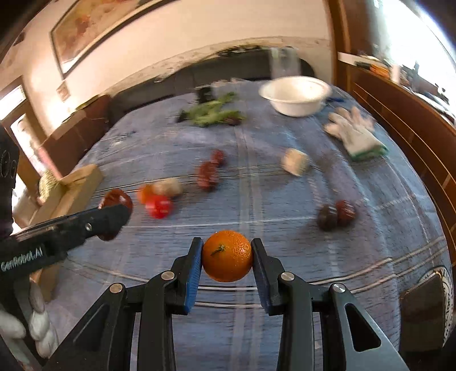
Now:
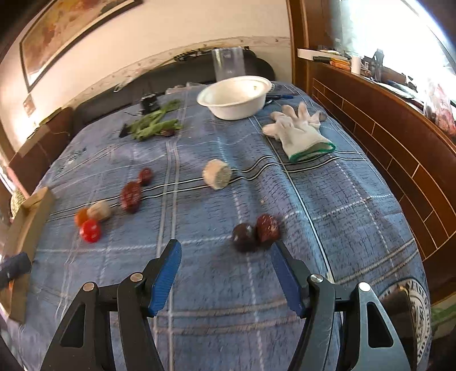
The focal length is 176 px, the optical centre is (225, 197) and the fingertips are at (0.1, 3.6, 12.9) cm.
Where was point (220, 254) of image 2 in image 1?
[306, 232]
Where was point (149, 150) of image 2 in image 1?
[216, 135]
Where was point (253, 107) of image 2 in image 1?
[313, 106]
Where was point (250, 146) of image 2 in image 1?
[318, 141]
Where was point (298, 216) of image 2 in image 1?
[366, 202]
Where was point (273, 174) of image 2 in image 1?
[342, 166]
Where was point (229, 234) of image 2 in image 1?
[313, 215]
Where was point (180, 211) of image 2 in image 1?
[261, 193]
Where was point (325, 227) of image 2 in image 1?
[383, 216]
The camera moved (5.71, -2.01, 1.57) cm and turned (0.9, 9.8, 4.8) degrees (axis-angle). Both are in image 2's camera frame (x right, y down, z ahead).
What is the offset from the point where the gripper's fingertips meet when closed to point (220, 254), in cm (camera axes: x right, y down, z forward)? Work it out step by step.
Match in image 1: (306, 232)
Lens distortion: too large to triangulate
Estimated depth: about 15.2 cm
Right of the camera: about -0.4 cm
Down from the camera: about 5.1 cm
From the fingertips = (right, down, depth) - fingertips = (-0.4, 5.1, 15.2) - (0.1, 3.6, 12.9) = (-0.5, 1.5, 2.3) cm
Between the fingers? no
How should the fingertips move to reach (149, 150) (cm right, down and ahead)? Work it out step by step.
Match in image 1: (216, 135)
Lens distortion: too large to triangulate
Estimated depth: about 27.3 cm
Right of the camera: about -13.0 cm
Down from the camera: about -8.0 cm
From the fingertips = (right, down, depth) - fingertips = (-13.0, -8.0, 27.3) - (0.1, 3.6, 12.9) = (-13.1, -11.6, 14.4) cm
Between the fingers? no
